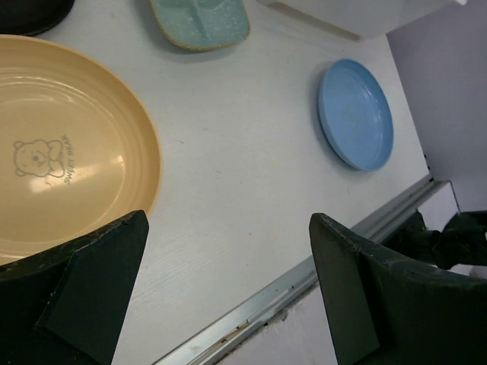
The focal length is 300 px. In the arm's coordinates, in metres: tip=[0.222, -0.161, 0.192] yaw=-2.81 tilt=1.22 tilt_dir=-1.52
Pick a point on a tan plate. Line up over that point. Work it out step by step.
Tan plate: pixel (81, 160)
Where the gripper would land: (125, 237)
Error right in the image: about -0.047 m
Error up in the image: about 0.069 m
Image right, in the arm's axes = (cos(yaw), sin(yaw)) = (cos(-2.81), sin(-2.81)) = (-0.946, -0.326)
Image up, in the arm's axes = (-sin(yaw), cos(yaw)) = (0.326, -0.946)
Move = error right * image right + error up * image up = -0.047 * (-0.946, -0.326) + 0.069 * (0.326, -0.946) = (0.067, -0.050) m
Target = tip + move = (0.222, -0.161) + (0.067, -0.050) = (0.289, -0.211) m
Distance to move = sqrt(0.067^2 + (-0.050)^2) = 0.084 m
Lined up before moving (within 0.02 m)? 0.084 >= 0.02, so no
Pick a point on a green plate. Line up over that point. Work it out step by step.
Green plate: pixel (195, 24)
Where the gripper would land: (125, 237)
Error right in the image: about 0.054 m
Error up in the image: about 0.258 m
Image right, in the arm's axes = (cos(yaw), sin(yaw)) = (cos(-2.81), sin(-2.81)) = (-0.946, -0.326)
Image up, in the arm's axes = (-sin(yaw), cos(yaw)) = (0.326, -0.946)
Move = error right * image right + error up * image up = 0.054 * (-0.946, -0.326) + 0.258 * (0.326, -0.946) = (0.033, -0.262) m
Target = tip + move = (0.222, -0.161) + (0.033, -0.262) = (0.255, -0.423) m
Distance to move = sqrt(0.033^2 + (-0.262)^2) = 0.264 m
Lined up before moving (within 0.02 m)? 0.264 >= 0.02, so no
